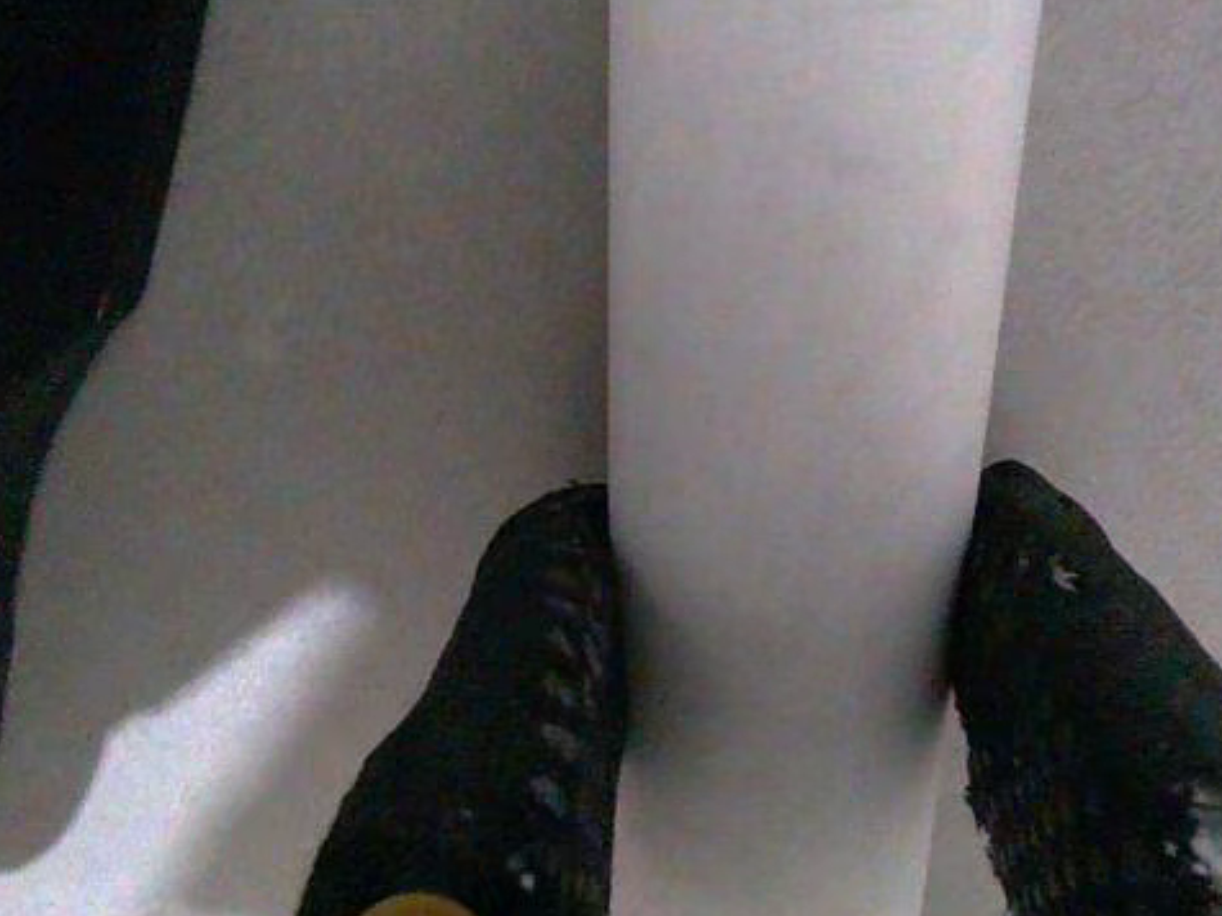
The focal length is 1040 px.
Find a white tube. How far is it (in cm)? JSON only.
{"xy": [824, 16], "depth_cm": 6.4}
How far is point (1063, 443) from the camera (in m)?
0.097
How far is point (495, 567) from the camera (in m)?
0.081
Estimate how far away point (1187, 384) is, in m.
0.095
